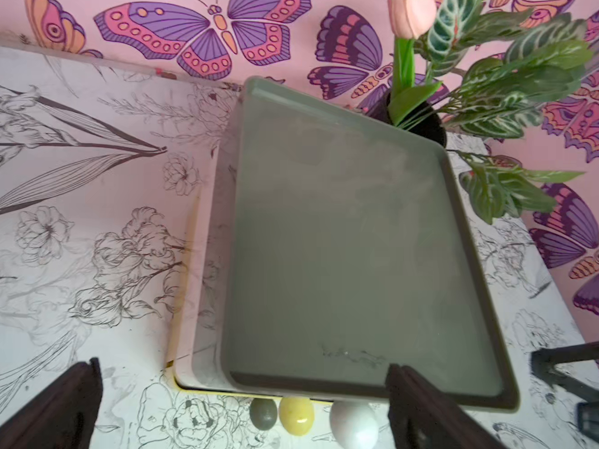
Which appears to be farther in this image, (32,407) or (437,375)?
(437,375)

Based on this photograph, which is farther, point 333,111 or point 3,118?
point 3,118

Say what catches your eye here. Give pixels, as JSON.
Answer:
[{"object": "knobs", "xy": [296, 414]}]

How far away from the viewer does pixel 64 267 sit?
29.1cm

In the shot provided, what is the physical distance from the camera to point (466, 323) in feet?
0.767

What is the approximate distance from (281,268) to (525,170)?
0.219 meters

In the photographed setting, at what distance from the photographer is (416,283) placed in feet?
0.733

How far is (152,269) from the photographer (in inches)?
13.24

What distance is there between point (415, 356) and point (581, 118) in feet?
2.462

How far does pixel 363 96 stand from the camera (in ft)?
2.046

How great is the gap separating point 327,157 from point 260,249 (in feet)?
0.298

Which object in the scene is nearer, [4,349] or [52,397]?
[52,397]

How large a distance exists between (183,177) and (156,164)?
0.133ft

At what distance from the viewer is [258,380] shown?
0.483 ft

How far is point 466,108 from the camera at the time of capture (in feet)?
1.052

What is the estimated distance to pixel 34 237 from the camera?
11.26 inches

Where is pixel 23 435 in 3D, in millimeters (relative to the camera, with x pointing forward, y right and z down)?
(57, -58, 42)

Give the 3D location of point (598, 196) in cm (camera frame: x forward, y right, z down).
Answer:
(69.3, 55.9, -5.2)
